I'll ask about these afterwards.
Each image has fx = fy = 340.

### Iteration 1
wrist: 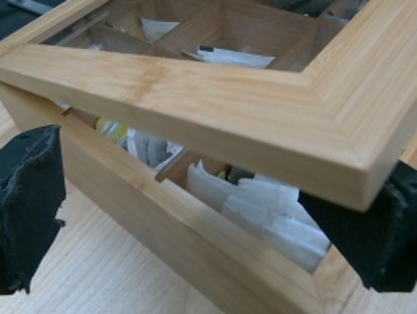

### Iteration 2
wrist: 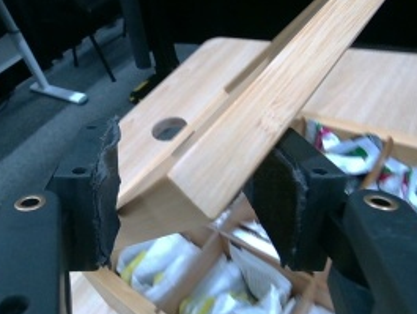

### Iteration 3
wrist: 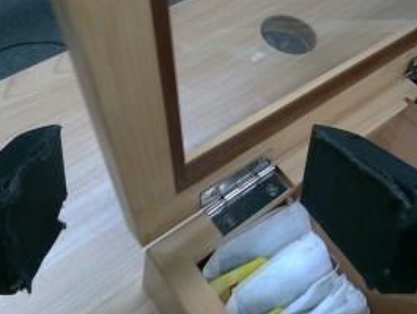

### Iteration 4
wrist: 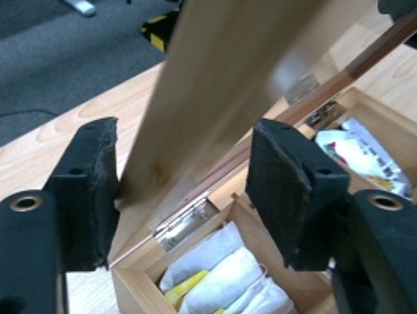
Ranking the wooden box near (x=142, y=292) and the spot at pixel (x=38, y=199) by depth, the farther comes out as the wooden box near (x=142, y=292).
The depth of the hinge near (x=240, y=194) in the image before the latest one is 14 centimetres.
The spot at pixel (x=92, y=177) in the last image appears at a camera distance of 8 centimetres.
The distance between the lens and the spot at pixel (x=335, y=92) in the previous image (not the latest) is 16 centimetres.
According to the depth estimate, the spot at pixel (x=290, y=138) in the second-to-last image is 15 centimetres from the camera.
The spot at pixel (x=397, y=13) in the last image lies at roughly 24 centimetres from the camera.
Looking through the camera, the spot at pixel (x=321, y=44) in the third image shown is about 31 centimetres away.
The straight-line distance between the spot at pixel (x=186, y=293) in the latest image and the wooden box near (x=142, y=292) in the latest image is 4 centimetres.
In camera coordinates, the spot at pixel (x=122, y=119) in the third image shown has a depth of 9 centimetres.
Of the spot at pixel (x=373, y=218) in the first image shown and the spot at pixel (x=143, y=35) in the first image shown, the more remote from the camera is the spot at pixel (x=143, y=35) in the first image shown.
